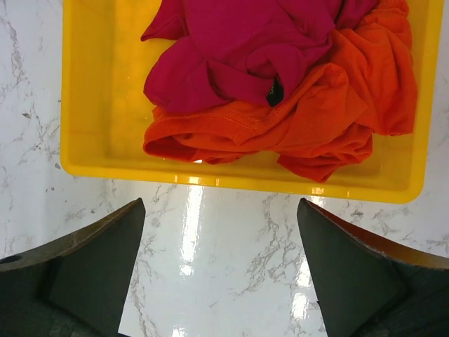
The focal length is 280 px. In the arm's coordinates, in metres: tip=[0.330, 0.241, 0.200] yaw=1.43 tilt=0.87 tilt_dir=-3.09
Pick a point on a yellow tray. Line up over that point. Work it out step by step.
Yellow tray: at (108, 63)
Spot straight below the gripper: (248, 188)
Gap right in the image ≈ -0.189 m
Gap up in the image ≈ 0.157 m
Image right, in the arm's axes = (cos(yaw), sin(yaw)) = (cos(1.43), sin(1.43)) = (0.140, 0.990)
Image up, in the arm's axes = (-sin(yaw), cos(yaw)) = (-0.990, 0.140)
Move = gap right × image right + gap up × image up = -0.189 × (0.140, 0.990) + 0.157 × (-0.990, 0.140) = (-0.182, -0.165) m
Goal = tip + move = (0.330, 0.241) + (-0.182, -0.165) = (0.148, 0.076) m
Length of the move = √((-0.182)² + (-0.165)²) = 0.246 m
Already lined up (within 0.02 m)? 0.246 ≥ 0.02, so no
